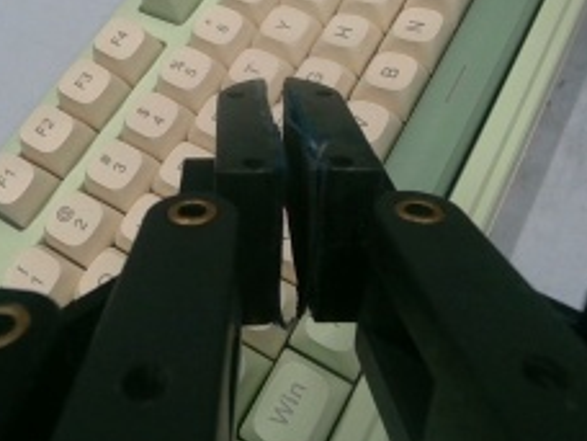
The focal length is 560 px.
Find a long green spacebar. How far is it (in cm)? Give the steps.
Pixel: (444, 125)
Edges: (444, 57), (497, 84)
Apparent size = √((497 - 444)² + (84 - 57)²) = 59 px
Actual size ≈ 1.6 cm
Distance = focal length · actual size / apparent size = 560 · 1.6 / 59 = 15.2 cm
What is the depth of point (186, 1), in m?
0.19
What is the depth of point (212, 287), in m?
0.06
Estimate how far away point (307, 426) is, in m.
0.12
